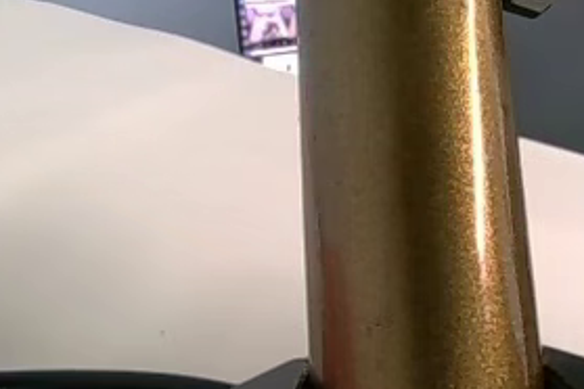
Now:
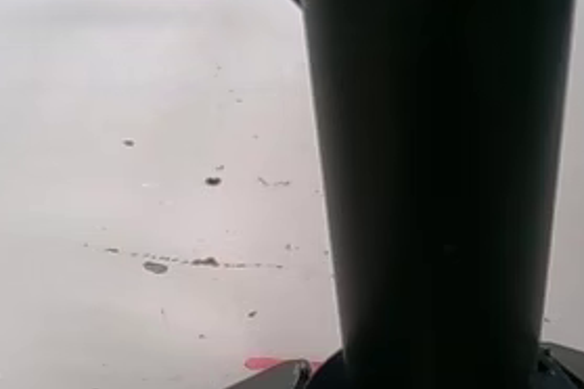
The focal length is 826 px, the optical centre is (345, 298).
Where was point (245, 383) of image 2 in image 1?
on the gripper
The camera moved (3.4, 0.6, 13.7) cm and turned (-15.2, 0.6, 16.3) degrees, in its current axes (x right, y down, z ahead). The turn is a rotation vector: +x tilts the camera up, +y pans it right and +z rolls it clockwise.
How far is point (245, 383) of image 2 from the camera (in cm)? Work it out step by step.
Same point in image 1: it moves with the camera, so can't triangulate
Depth by eye ≈ 8.3 cm
